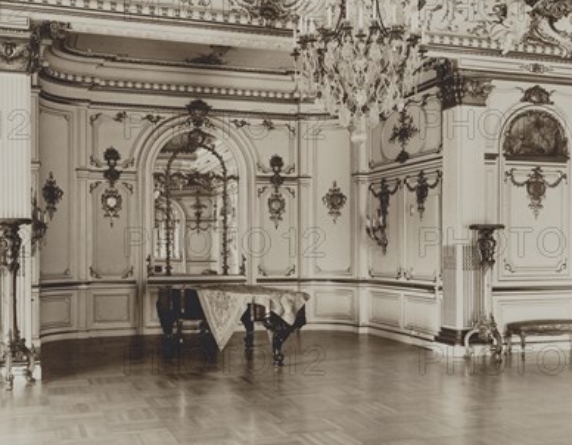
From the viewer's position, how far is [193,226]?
10566 millimetres

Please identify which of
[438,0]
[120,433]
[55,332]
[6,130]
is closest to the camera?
[120,433]

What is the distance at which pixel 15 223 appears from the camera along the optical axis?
20.2 feet

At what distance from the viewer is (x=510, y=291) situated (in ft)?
27.5

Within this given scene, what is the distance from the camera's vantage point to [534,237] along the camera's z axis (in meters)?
8.53

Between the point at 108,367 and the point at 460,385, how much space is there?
3.33 metres

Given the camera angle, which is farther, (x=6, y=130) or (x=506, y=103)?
(x=506, y=103)

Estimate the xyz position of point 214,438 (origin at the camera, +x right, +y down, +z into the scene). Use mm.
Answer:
(-445, 1342, 4580)

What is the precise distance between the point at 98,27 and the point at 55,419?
366 centimetres

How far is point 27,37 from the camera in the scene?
6537 millimetres

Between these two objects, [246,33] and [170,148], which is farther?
[170,148]

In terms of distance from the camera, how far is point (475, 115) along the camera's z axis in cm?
813

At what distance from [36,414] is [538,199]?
597 centimetres

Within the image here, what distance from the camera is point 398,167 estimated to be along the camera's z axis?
960 cm

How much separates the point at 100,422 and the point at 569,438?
3.03 metres

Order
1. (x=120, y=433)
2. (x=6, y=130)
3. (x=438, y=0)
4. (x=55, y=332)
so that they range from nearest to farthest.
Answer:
(x=120, y=433), (x=6, y=130), (x=438, y=0), (x=55, y=332)

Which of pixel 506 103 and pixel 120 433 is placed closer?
pixel 120 433

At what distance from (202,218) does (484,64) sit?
450 centimetres

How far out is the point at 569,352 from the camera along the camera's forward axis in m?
8.26

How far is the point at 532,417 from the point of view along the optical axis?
516 centimetres

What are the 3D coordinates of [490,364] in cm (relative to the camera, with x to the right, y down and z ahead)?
(204, 142, 743)

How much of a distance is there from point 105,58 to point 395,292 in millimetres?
4877

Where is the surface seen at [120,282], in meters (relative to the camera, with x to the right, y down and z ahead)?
(-2.23, 0.80, 9.84)
